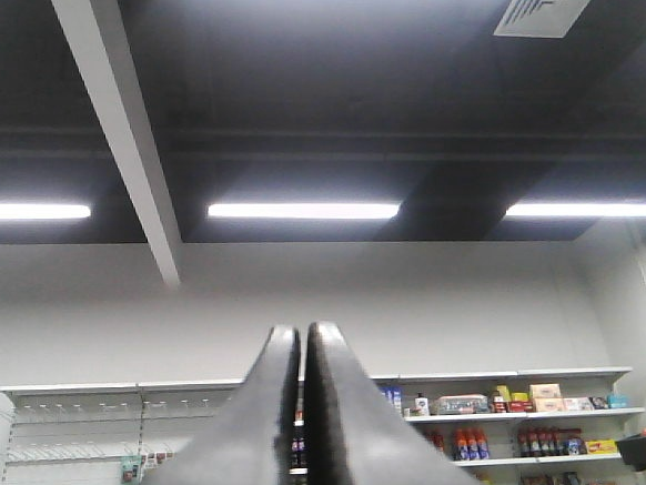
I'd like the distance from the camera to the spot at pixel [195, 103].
145.8 in
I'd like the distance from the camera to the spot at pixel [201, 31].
126.2 in
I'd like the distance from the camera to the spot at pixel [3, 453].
155.8 in
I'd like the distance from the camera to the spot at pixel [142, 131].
115.6 in
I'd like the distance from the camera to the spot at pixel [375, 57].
138.0 in
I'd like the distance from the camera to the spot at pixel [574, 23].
135.3 in
